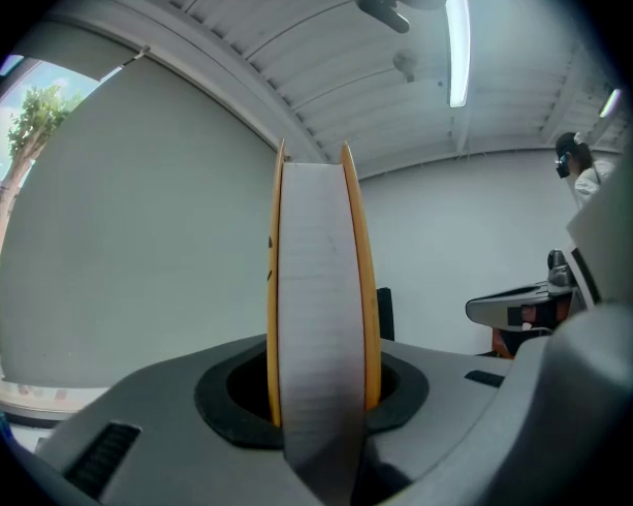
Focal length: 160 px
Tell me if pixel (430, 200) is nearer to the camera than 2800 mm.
Yes.
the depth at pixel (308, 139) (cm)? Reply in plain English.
The z-distance from the camera to pixel (308, 139) is 161.7 cm.
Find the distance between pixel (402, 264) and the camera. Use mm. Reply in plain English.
Measured from the camera, pixel (402, 264) is 1869 mm away.
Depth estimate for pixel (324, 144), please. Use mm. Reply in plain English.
The camera sees pixel (324, 144) at a depth of 1883 mm.
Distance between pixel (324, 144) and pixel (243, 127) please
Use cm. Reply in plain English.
The estimated distance from pixel (243, 127) to pixel (324, 144) is 114.5 cm.
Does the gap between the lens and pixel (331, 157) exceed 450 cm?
No.
